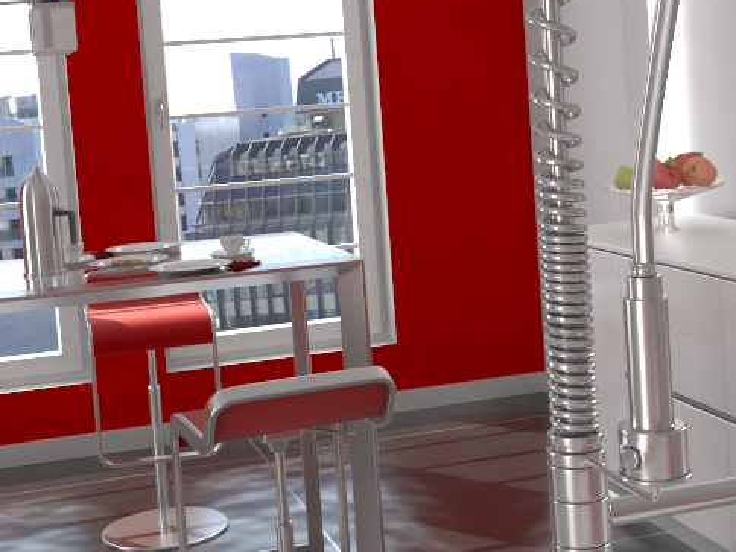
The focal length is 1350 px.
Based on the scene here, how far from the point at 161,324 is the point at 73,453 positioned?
147 cm

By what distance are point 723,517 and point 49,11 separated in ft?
7.40

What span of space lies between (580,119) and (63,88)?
2.12 metres

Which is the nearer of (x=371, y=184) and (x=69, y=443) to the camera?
(x=69, y=443)

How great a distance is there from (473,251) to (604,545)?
503cm

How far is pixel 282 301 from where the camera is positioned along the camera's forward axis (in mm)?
5882

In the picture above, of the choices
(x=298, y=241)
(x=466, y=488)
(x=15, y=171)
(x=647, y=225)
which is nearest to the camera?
(x=647, y=225)

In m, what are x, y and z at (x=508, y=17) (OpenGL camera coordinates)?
(0.62, 1.14, -5.88)

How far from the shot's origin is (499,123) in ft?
19.4

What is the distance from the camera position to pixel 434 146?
19.2ft

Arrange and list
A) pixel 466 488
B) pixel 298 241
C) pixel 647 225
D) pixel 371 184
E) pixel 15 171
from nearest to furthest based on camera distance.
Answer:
pixel 647 225 → pixel 298 241 → pixel 466 488 → pixel 15 171 → pixel 371 184

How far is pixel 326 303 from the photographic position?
19.5ft

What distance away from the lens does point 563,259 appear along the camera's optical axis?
92 centimetres

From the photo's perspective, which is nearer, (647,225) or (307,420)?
(647,225)

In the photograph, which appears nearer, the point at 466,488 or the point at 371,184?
the point at 466,488

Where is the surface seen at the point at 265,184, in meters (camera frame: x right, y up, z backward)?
(-0.44, 0.39, -5.79)

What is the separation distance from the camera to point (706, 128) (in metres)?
4.91

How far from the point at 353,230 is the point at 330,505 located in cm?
157

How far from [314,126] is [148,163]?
0.75 metres

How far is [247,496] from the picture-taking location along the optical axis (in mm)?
4896

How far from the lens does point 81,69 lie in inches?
213

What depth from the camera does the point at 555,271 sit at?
92cm

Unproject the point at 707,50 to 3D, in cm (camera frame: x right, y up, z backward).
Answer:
(123, 82, -483)
